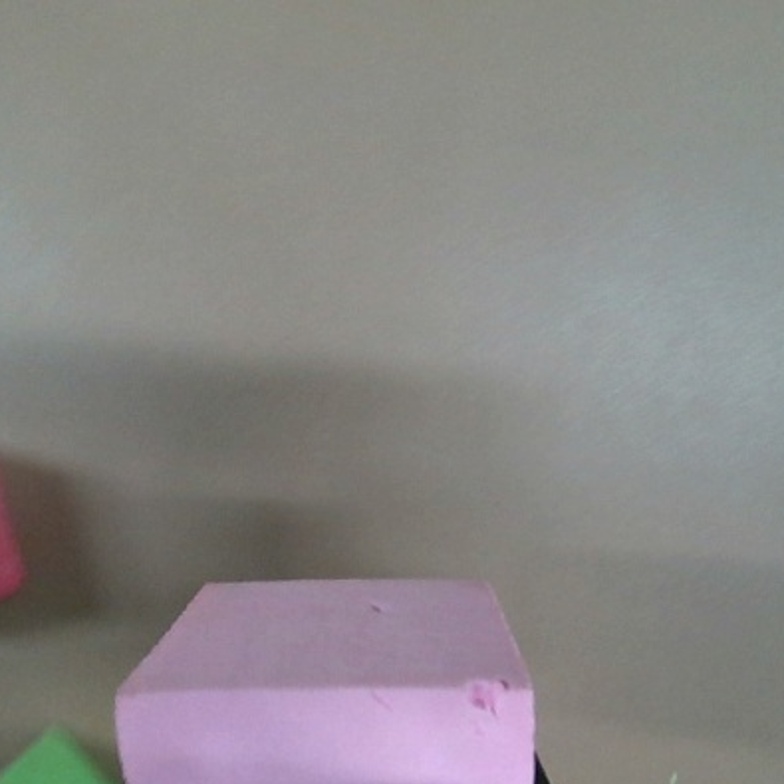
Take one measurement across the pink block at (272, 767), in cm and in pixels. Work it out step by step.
Actual size ≈ 6.3 cm
Edge pixels: (124, 767), (532, 767)
Size in the image = 532 - 124 = 408 px
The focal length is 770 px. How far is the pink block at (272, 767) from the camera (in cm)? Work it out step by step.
Depth = focal length × actual size / size in the image = 770 × 6.3 / 408 = 11.9 cm
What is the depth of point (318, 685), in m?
0.12
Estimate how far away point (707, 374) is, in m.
0.28
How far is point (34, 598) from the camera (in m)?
0.32
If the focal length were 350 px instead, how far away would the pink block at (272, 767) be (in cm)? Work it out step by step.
Depth = focal length × actual size / size in the image = 350 × 6.3 / 408 = 5.4 cm
